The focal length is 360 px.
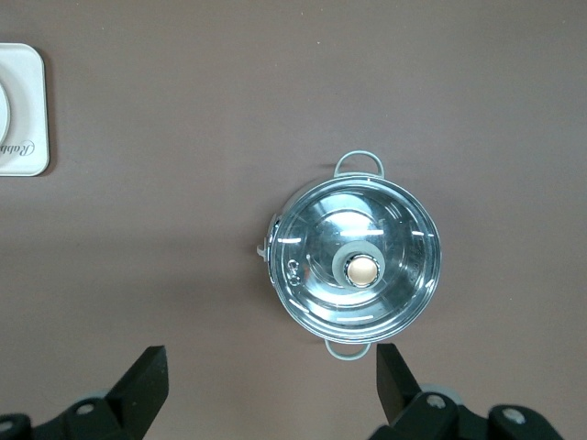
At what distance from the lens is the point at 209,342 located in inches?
25.10

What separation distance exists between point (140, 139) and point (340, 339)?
0.463 metres

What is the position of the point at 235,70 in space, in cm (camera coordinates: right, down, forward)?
(-10.2, -25.5, 59.4)

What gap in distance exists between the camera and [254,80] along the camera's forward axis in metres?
0.596

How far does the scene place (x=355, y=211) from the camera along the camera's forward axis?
594mm

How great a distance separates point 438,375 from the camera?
0.643 m

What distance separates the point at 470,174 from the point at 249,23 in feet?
1.493

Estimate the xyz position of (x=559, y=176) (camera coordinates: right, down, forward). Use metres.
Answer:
(0.456, -0.078, 0.609)

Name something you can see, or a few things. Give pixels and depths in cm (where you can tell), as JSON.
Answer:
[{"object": "tray", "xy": [23, 110], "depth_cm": 59.3}, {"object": "glass lid", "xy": [353, 261]}]

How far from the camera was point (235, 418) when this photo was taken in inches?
25.62

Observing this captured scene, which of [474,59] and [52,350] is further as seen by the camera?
[52,350]

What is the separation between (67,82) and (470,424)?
0.724 m

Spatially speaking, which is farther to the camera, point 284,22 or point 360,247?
point 284,22

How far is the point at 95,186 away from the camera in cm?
61.3

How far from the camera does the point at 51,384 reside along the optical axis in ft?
2.119

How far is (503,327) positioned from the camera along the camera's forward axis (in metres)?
0.635

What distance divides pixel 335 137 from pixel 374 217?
0.495ft

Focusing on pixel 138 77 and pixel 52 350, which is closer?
pixel 138 77
